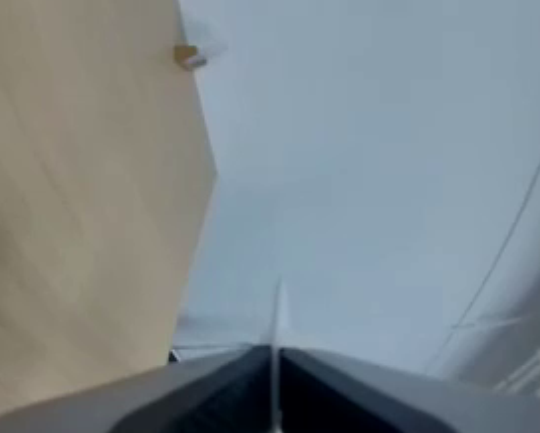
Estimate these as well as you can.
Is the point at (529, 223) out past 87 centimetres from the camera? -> Yes.
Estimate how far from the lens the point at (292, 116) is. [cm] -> 92.4
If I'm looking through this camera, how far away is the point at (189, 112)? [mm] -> 806
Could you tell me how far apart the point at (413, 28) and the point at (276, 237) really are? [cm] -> 90.3
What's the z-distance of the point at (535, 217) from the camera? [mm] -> 1249
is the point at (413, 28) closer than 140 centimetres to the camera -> Yes.
